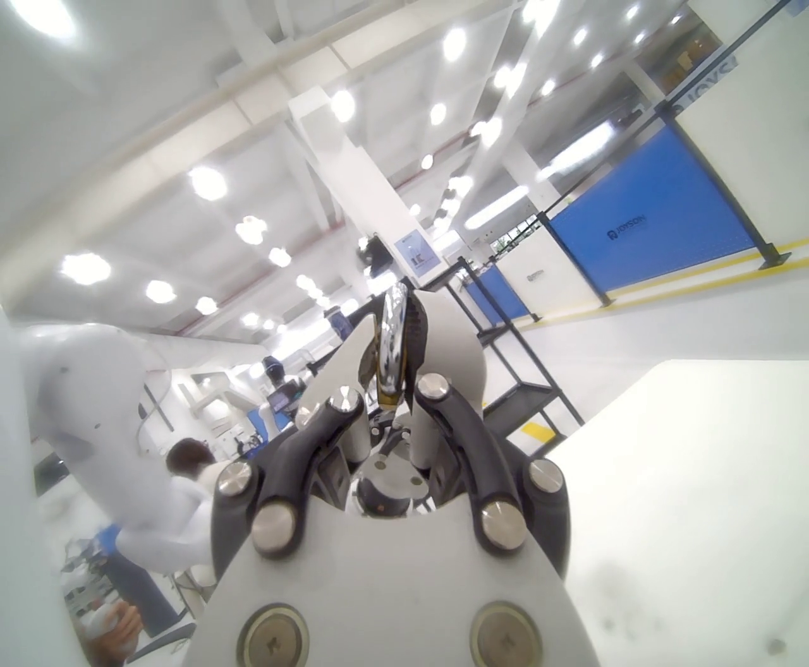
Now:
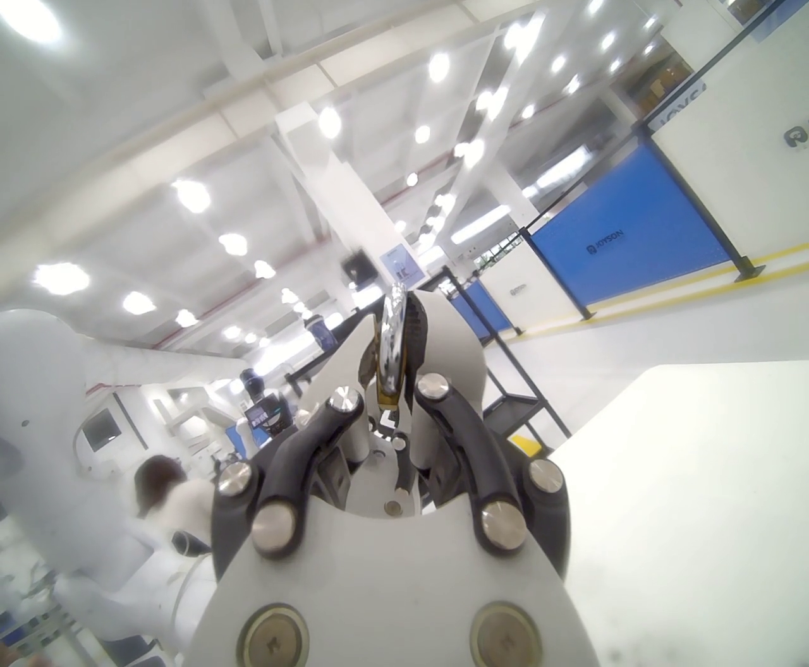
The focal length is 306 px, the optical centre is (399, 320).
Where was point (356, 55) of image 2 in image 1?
[369, 36]
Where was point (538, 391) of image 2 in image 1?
[552, 380]
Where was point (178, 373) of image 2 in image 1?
[200, 359]
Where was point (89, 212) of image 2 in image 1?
[111, 204]
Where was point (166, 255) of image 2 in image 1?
[186, 244]
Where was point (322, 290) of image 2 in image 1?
[337, 277]
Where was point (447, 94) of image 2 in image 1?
[463, 71]
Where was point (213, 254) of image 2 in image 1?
[230, 242]
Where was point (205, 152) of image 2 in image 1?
[220, 141]
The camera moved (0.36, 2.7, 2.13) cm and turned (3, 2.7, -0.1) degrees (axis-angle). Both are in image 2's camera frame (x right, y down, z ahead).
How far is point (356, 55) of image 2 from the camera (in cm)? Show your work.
Match in image 1: (369, 36)
Lens distortion: too large to triangulate
Depth ≈ 271.3 cm
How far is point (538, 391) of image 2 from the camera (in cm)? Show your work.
Match in image 1: (552, 380)
Lens distortion: small
With the camera's turn undone = (552, 380) rotated by (-3, -2.7, 0.1) degrees = (536, 396)
Disparity in y = 396 − 391 = 5 px, too small to triangulate
Depth ≈ 119.9 cm
